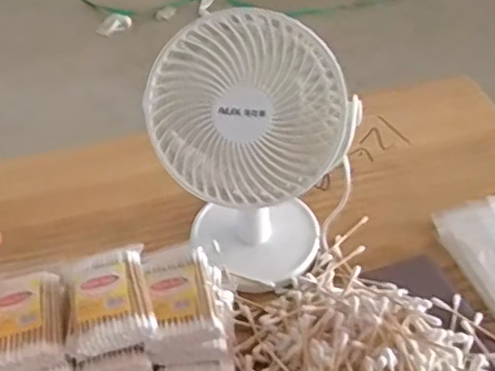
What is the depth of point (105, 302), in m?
0.429
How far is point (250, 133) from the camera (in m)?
0.426
